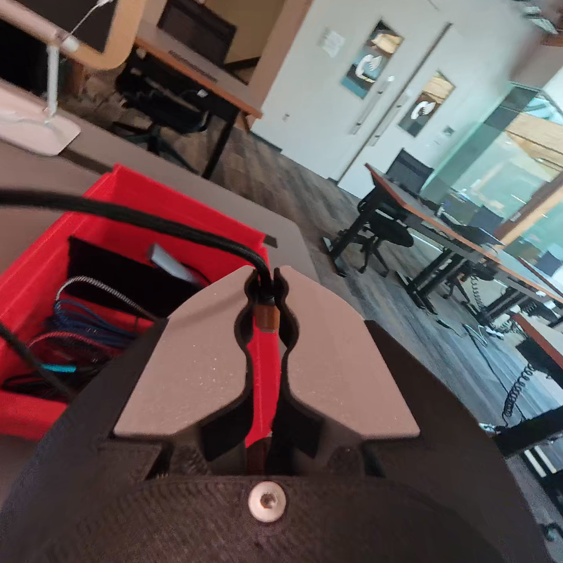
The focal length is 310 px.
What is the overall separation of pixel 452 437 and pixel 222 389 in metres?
0.050

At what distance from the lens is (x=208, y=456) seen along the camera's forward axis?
0.229 feet

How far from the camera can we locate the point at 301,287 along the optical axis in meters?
0.111

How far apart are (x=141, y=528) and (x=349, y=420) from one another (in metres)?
0.043

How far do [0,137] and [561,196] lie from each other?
500.4 cm

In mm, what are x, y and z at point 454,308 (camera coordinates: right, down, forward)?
(1994, 326, 3677)

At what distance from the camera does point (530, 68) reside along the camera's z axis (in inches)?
176.97

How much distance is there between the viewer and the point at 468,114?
16.215ft

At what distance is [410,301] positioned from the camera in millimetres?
3101

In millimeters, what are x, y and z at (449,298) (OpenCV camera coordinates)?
(2017, 215, 3830)

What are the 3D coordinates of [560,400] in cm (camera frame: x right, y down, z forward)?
(278.7, 120.6, 321.0)

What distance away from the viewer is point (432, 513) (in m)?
0.049

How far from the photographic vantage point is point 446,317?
329.8 cm

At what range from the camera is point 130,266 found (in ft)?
0.964

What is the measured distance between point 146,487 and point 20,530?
0.020 m

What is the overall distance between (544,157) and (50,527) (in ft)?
21.442

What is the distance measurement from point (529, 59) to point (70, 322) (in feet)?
21.004

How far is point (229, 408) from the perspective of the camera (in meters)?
0.068
